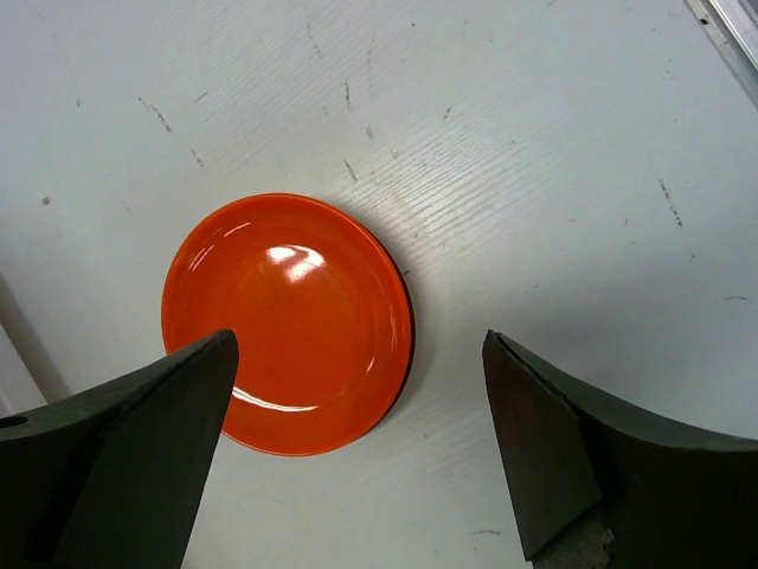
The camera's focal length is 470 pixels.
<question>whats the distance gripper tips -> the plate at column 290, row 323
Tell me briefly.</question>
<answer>Straight-line range from the fingertips to the plate: 136 millimetres.</answer>
